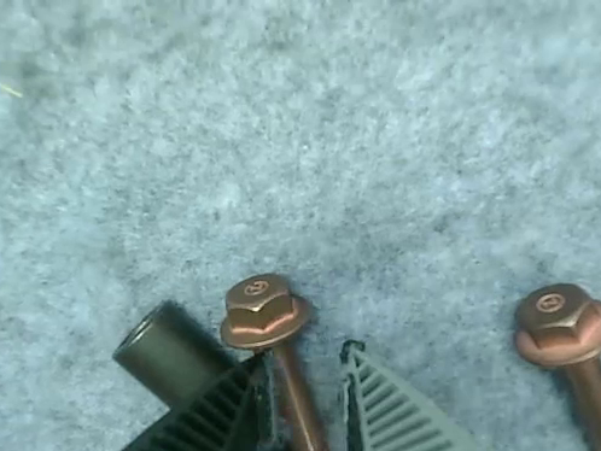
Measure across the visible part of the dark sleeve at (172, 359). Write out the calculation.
Real size ~ 1.8 cm
Opposite edges: (146, 386), (203, 328)
Size in the image = sqrt((203 - 146)**2 + (386 - 328)**2) = 81 px
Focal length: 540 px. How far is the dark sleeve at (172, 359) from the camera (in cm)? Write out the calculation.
Distance = focal length * real size / size in the image = 540 * 1.8 / 81 = 12.0 cm
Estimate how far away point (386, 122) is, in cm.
11.1
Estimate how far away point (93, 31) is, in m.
0.107
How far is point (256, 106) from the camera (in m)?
0.111
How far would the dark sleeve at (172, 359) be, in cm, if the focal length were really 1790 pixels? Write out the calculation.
Distance = focal length * real size / size in the image = 1790 * 1.8 / 81 = 39.8 cm
